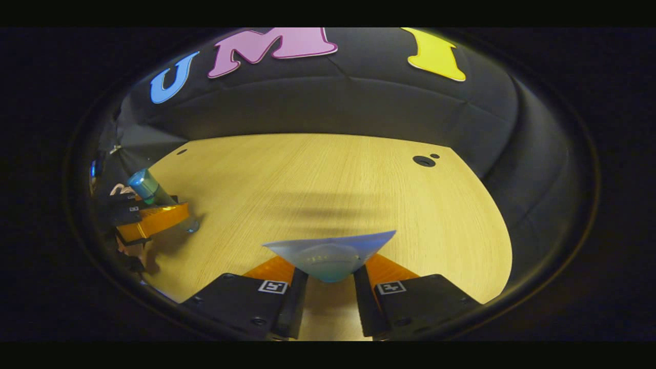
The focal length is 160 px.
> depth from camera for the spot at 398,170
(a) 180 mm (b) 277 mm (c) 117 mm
(b)
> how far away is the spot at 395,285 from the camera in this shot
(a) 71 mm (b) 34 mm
(a)
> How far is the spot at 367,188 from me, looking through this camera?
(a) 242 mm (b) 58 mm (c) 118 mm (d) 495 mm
(a)
